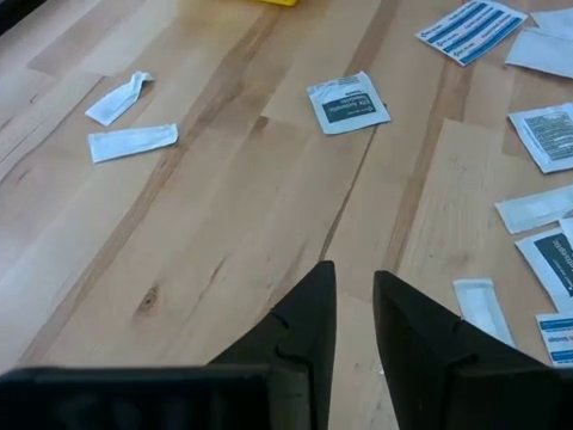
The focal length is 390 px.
What's the depth to the point at (347, 398), in centimeters?
=> 18.7 cm
Nearer to camera: the point at (343, 301), or the point at (205, 77)?
=> the point at (343, 301)
distance from camera to the point at (229, 243), in centimeters?
=> 24.0 cm
Distance of the point at (87, 91) from the lens, in centimeters?
=> 32.6 cm
Report the depth value at the point at (525, 184). Give it in centimeters.
=> 24.1 cm
What's the camera's distance to the point at (468, 179), in centimeters?
=> 24.7 cm
Distance from the point at (525, 184) to the point at (343, 301), in centimeters?
=> 14.5 cm
